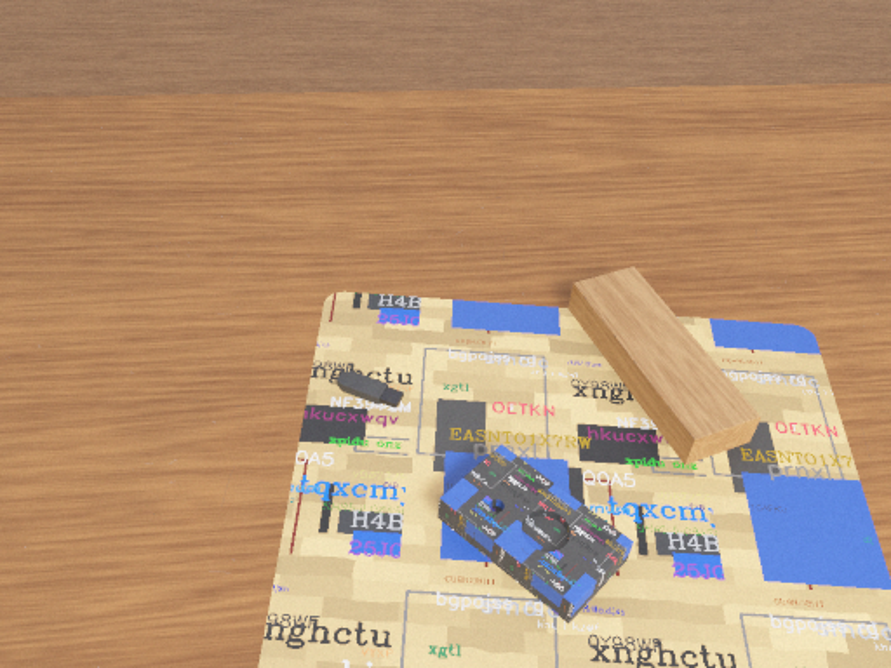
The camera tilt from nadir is 44 degrees.
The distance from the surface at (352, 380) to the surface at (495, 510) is 140 mm.
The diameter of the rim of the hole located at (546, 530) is 29 mm.
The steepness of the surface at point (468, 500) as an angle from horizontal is 0 degrees.
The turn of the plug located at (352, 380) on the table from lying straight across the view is 23 degrees.
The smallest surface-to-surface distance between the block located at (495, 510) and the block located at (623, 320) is 86 mm.
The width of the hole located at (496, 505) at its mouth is 9 mm.
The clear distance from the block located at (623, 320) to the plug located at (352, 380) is 149 mm.
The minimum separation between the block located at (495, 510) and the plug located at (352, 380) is 77 mm.
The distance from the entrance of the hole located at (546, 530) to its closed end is 7 mm.
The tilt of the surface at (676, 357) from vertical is 90 degrees.
